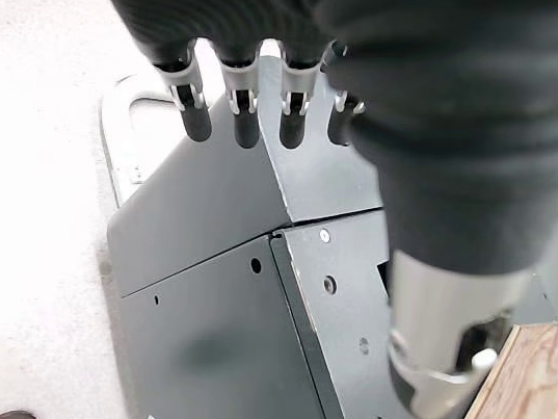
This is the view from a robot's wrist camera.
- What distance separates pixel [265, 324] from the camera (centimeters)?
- 20.9 centimeters.
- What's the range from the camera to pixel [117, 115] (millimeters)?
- 580 millimeters.
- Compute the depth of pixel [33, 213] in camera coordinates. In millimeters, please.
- 436 millimeters.
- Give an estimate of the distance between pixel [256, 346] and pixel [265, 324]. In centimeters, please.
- 2.0 centimeters.
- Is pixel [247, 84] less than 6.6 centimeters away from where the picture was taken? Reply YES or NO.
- NO.
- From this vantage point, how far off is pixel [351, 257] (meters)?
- 0.238 meters.
